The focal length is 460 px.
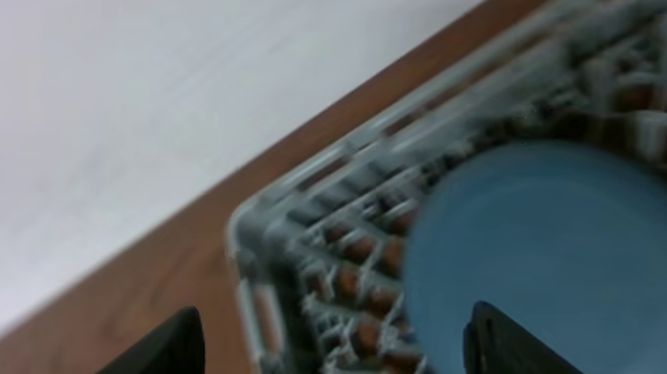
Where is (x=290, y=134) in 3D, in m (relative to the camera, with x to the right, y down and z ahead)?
(-0.053, -0.064, 0.558)

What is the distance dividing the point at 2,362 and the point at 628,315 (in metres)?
0.85

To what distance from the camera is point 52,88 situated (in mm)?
410

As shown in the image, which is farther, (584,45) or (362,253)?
(362,253)

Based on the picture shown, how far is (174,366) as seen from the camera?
80mm

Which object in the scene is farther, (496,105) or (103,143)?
(103,143)

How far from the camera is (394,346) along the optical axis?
1.305 feet

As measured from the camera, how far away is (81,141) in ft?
1.54

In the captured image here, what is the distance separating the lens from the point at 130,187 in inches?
21.58

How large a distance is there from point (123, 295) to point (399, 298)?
0.41m

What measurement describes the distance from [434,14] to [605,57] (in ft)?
0.59

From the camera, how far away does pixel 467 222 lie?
0.30m

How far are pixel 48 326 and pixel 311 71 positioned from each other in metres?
0.56

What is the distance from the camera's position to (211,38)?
417mm

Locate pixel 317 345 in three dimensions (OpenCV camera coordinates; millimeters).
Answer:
(-15, 147, 429)

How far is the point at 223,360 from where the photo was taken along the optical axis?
500mm

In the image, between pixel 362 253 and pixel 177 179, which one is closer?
pixel 362 253

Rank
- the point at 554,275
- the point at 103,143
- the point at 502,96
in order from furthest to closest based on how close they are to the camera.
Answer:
the point at 103,143, the point at 502,96, the point at 554,275

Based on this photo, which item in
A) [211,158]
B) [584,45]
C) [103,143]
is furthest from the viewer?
[211,158]

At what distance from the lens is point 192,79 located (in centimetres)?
44.8

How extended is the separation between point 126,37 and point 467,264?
1.095ft

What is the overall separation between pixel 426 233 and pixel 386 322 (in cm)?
12.5

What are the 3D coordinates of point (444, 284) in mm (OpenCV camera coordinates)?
(72, 63, 299)
